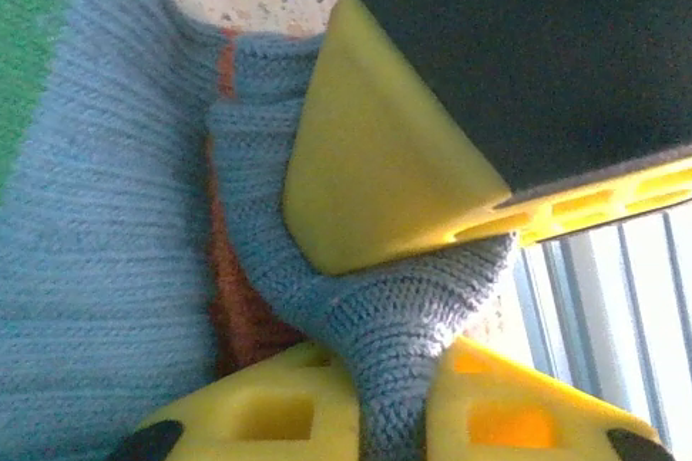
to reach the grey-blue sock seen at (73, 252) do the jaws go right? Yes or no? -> No
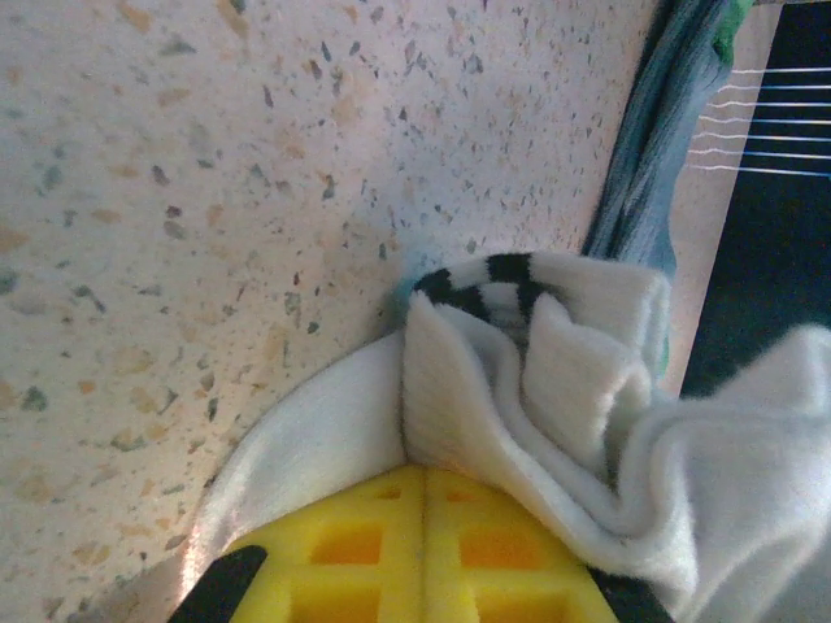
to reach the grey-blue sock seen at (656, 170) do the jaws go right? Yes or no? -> Yes
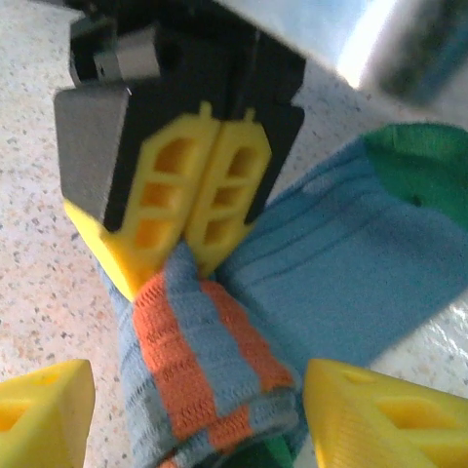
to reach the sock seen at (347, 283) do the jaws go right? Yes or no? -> Yes
